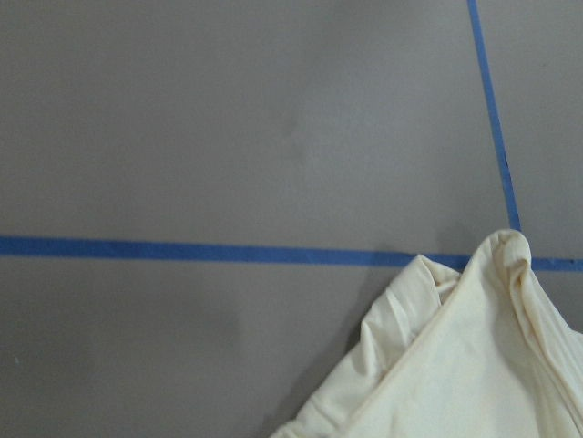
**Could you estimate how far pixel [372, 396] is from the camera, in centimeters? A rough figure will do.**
It's 22 centimeters away.

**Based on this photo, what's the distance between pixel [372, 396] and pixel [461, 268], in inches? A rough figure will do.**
5 inches

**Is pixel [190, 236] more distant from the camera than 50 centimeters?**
no

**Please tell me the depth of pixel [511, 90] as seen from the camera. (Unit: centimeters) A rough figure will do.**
Close to 35 centimeters.

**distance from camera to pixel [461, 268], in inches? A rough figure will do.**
Close to 11 inches.

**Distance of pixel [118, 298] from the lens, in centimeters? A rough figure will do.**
Close to 21 centimeters.

